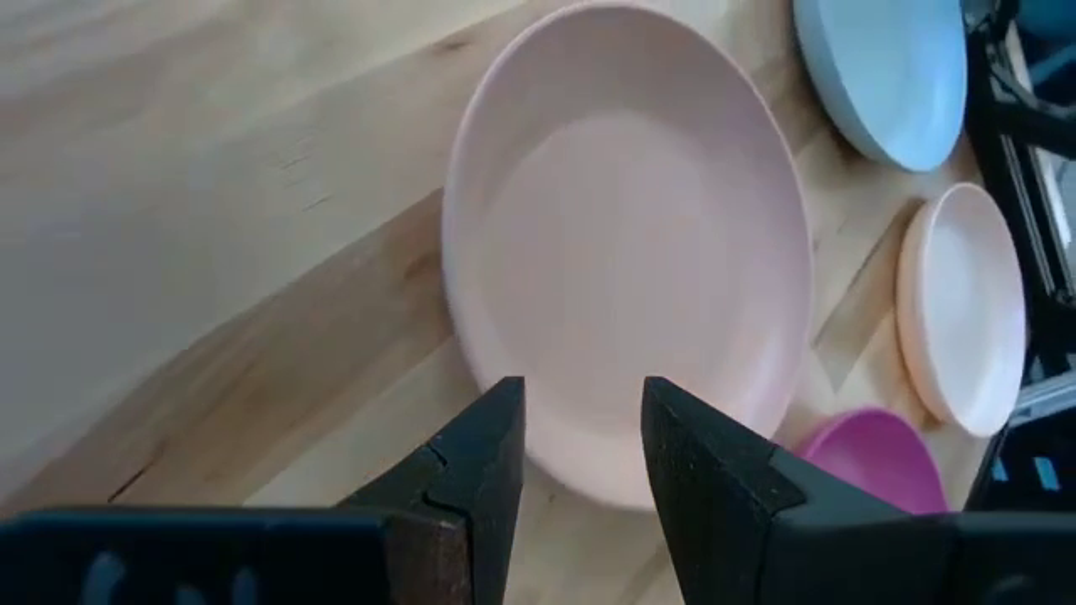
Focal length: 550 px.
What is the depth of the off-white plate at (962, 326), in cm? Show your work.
True size ≈ 18.0 cm
Edges: (961, 184), (961, 426)
Size in the image = 426 − 184 = 242 px
Depth = focal length × true size ÷ size in the image = 550 × 18.0 ÷ 242 = 40.9 cm
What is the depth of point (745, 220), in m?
0.277
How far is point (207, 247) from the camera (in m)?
0.150
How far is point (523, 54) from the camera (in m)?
0.197
